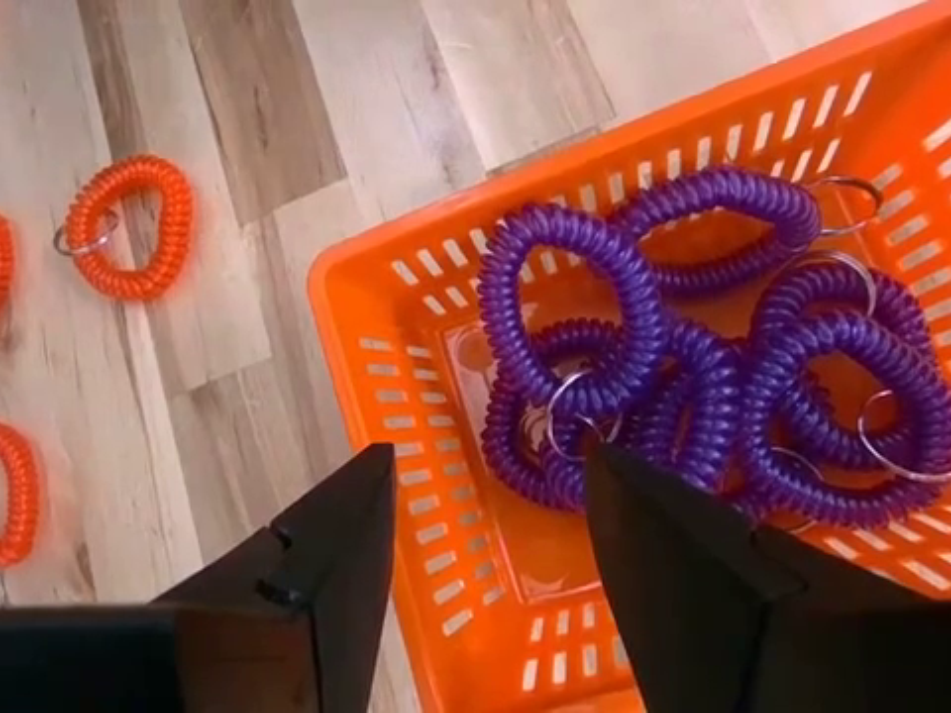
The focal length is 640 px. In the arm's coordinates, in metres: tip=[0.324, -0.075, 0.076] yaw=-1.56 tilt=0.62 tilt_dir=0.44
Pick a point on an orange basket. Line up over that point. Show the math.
Orange basket: at (914, 107)
Going straight down, the gripper lands at: (548, 474)
Gap right in the picture ≈ 0.087 m
Gap up in the picture ≈ 0.081 m
Picture right, in the arm's axes = (cos(yaw), sin(yaw)) = (cos(-1.56), sin(-1.56)) = (0.011, -1.000)
Picture up, in the arm's axes = (-sin(yaw), cos(yaw)) = (1.000, 0.011)
Move = gap right × picture right + gap up × picture up = 0.087 × (0.011, -1.000) + 0.081 × (1.000, 0.011) = (0.082, -0.086) m
New position = tip + move = (0.324, -0.075) + (0.082, -0.086) = (0.406, -0.161) m
Length of the move = √(0.082² + (-0.086)²) = 0.119 m
Lined up already (within 0.02 m)? 0.119 ≥ 0.02, so no
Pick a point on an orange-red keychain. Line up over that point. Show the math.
Orange-red keychain: at (143, 171)
Going straight down, the gripper lands at: (548, 474)
Gap right in the picture ≈ -0.146 m
Gap up in the picture ≈ 0.110 m
Picture right, in the arm's axes = (cos(yaw), sin(yaw)) = (cos(-1.56), sin(-1.56)) = (0.011, -1.000)
Picture up, in the arm's axes = (-sin(yaw), cos(yaw)) = (1.000, 0.011)
Move = gap right × picture right + gap up × picture up = -0.146 × (0.011, -1.000) + 0.110 × (1.000, 0.011) = (0.108, 0.147) m
New position = tip + move = (0.324, -0.075) + (0.108, 0.147) = (0.432, 0.072) m
Length of the move = √(0.108² + 0.147²) = 0.182 m
Lined up already (within 0.02 m)? 0.182 ≥ 0.02, so no
